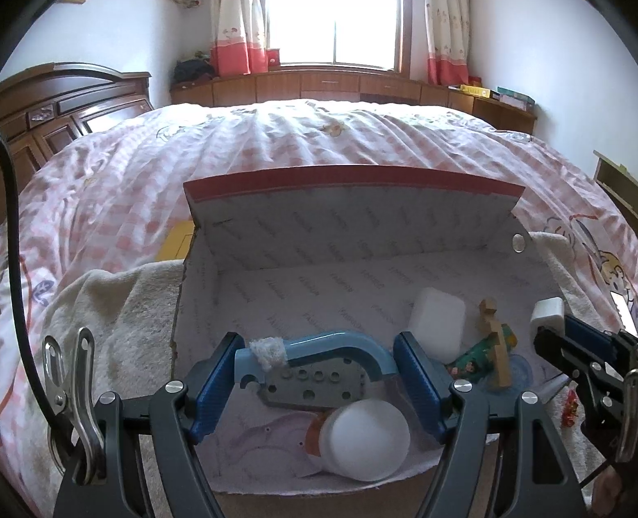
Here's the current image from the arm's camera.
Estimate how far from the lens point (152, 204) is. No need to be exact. About 29 cm.
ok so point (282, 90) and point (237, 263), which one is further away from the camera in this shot Point (282, 90).
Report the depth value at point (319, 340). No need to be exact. Depth: 10 cm.
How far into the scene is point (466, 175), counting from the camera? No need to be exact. Roughly 16 cm.
